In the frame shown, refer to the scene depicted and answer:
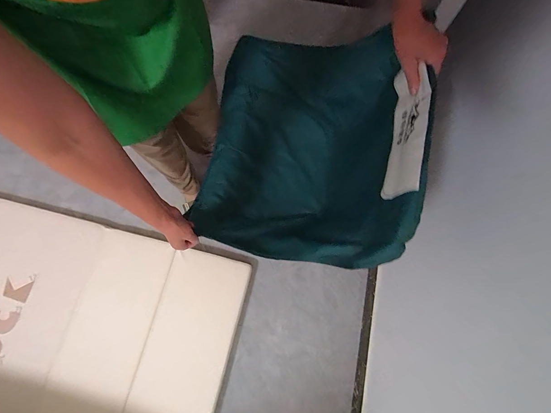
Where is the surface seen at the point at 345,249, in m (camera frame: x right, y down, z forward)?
(0.134, 0.083, 0.491)

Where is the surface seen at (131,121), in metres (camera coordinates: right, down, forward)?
(-0.311, -0.184, 0.552)

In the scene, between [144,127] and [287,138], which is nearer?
[144,127]

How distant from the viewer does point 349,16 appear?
1.157m

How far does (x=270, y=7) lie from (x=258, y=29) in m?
0.120

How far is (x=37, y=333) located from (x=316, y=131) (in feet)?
3.792

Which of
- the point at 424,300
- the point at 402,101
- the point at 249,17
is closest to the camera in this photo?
the point at 402,101

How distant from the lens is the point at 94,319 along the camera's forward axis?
90.1 centimetres

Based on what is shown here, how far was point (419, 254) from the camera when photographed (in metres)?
0.811

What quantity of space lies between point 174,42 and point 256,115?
1.014 feet

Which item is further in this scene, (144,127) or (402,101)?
(144,127)

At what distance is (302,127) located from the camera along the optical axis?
2.532 feet

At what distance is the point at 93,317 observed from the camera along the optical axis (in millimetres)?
905

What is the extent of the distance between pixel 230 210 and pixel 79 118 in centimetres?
43.0

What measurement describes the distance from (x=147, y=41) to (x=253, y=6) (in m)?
1.059

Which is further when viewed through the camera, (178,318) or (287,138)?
(178,318)

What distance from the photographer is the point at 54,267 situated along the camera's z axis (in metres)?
0.966

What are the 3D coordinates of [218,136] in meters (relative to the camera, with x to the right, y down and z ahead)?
(-0.177, -0.218, 0.795)

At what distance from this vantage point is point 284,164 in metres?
0.796

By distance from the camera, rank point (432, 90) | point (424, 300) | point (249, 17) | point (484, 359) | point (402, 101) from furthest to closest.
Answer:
point (249, 17), point (424, 300), point (484, 359), point (402, 101), point (432, 90)

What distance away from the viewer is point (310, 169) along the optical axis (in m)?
0.772

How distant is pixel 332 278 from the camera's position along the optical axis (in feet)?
3.195

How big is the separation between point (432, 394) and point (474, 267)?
1.503 feet
